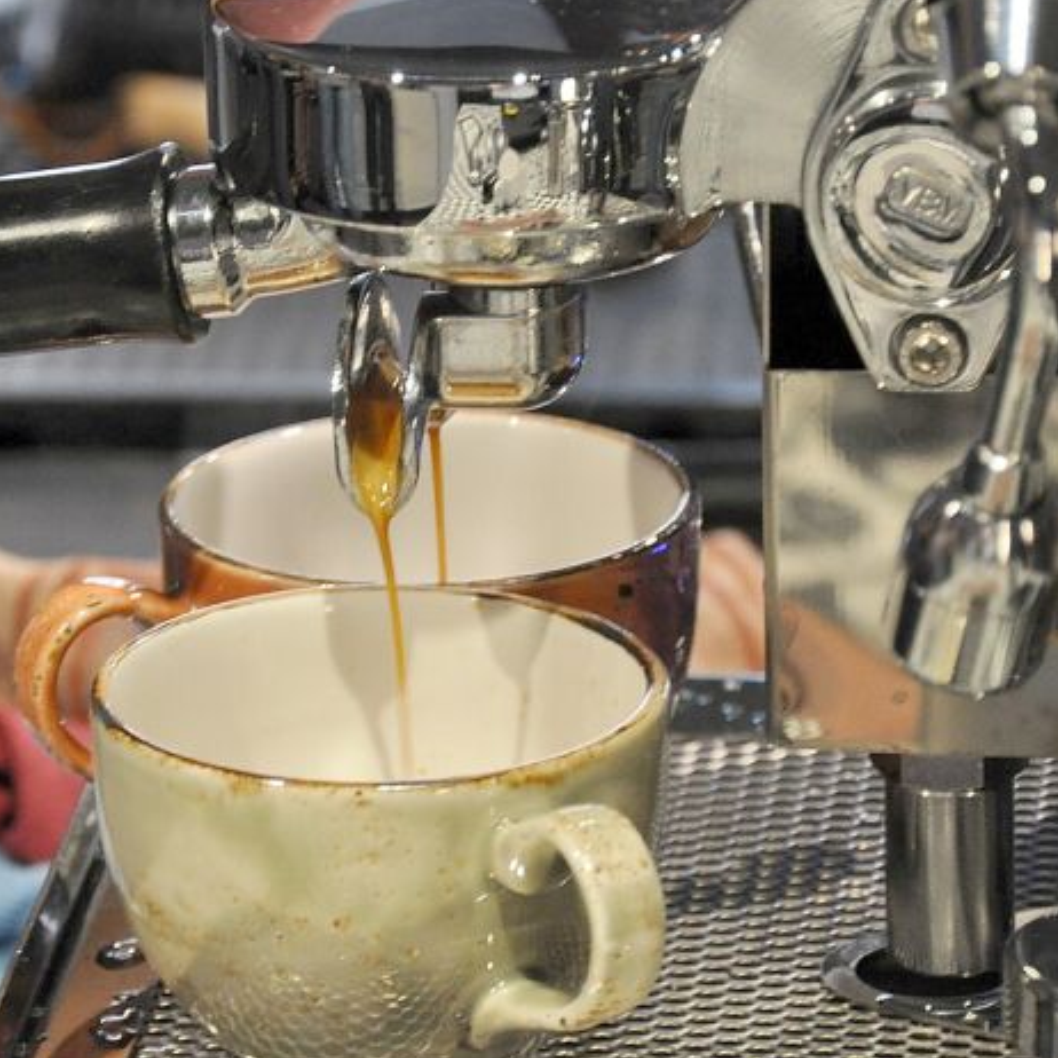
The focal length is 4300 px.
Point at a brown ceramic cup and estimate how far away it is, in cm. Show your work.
Position in the image: (495, 537)
Edge pixels: (28, 626), (695, 502)
Size in pixels = sqrt((695 - 28)**2 + (626 - 502)**2) = 678 px
Real size ~ 11.5 cm
Depth = focal length * real size / size in pixels = 4300 * 11.5 / 678 = 72.9 cm
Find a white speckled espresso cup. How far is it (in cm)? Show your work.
Position in the image: (376, 853)
Edge pixels: (97, 775), (660, 885)
Size in pixels = sqrt((660 - 97)**2 + (885 - 775)**2) = 574 px
Real size ~ 8.2 cm
Depth = focal length * real size / size in pixels = 4300 * 8.2 / 574 = 61.4 cm
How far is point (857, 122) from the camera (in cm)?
57.5
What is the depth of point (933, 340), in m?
0.592
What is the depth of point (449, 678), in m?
0.664
